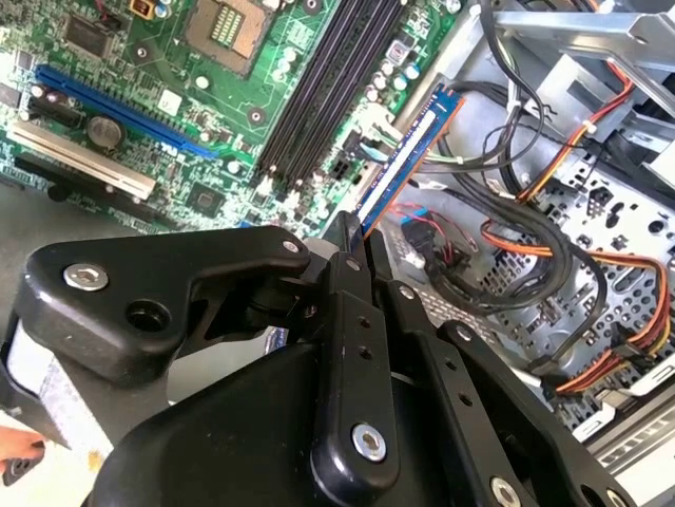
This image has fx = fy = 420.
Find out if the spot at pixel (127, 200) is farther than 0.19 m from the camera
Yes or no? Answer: Yes
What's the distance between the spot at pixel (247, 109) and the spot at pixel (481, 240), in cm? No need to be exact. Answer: ~22 cm
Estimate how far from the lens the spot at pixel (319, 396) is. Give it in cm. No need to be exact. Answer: ~7 cm
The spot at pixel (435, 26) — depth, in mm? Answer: ~259 mm
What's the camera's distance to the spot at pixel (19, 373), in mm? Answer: ~71 mm
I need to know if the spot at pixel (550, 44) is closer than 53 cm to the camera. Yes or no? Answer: Yes
